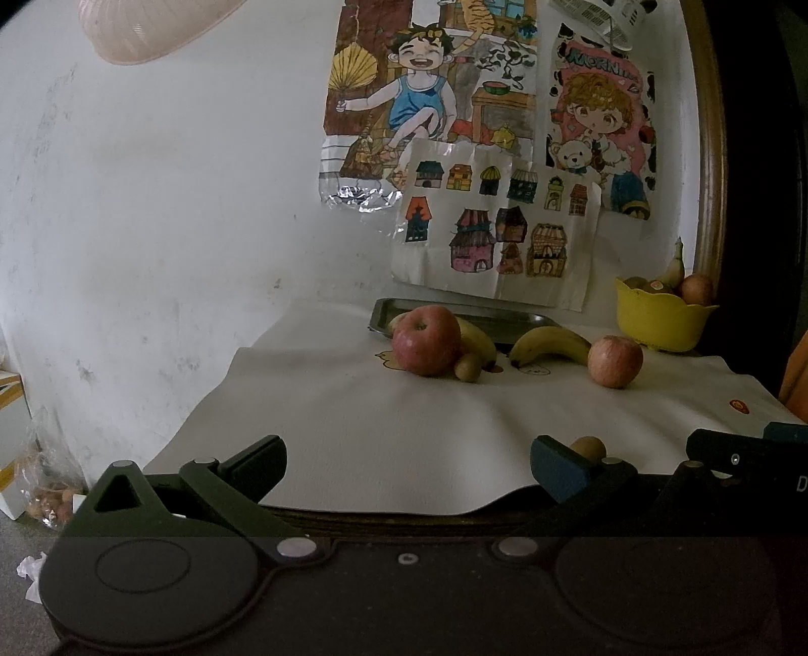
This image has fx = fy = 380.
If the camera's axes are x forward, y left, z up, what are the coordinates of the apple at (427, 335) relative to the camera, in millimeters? (354, -18, 11)
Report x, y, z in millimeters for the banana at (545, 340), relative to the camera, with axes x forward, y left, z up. (445, -168, 9)
